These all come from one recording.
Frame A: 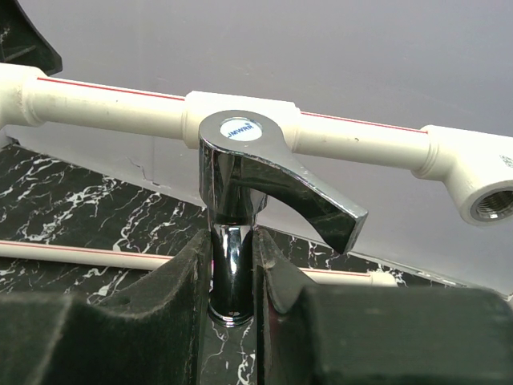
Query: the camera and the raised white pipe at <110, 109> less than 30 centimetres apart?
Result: yes
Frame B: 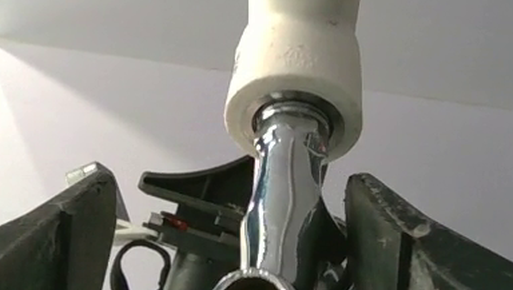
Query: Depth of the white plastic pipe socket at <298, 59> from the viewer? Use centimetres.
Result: 15.4 centimetres
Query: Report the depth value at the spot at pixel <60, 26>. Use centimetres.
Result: 94.0 centimetres
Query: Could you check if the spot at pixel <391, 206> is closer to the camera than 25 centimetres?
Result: yes
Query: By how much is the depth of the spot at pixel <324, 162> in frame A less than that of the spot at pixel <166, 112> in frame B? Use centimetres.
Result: 32.8 centimetres
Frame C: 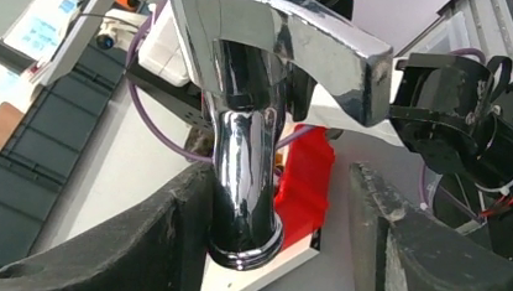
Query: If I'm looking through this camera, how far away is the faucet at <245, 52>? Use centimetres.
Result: 12.0 centimetres
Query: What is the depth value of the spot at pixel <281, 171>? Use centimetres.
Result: 71.4 centimetres
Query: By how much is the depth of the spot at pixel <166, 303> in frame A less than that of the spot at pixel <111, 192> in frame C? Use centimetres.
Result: 235.0 centimetres
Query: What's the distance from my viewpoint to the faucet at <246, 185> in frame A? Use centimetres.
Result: 11.4 centimetres
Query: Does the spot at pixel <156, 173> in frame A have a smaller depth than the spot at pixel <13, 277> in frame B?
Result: no
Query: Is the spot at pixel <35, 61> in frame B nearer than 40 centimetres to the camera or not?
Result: no
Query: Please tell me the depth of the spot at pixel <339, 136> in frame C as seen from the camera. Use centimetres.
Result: 81.1 centimetres
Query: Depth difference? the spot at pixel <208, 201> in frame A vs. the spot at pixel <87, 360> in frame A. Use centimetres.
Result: 8.3 centimetres
